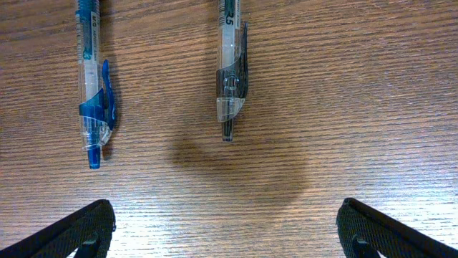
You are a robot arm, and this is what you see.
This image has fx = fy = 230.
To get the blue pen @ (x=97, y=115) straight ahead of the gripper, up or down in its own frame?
The gripper should go up.
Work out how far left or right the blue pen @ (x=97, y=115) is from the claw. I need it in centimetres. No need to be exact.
My estimate is 7 centimetres left.
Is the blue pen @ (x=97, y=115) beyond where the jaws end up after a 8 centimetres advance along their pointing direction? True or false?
False.
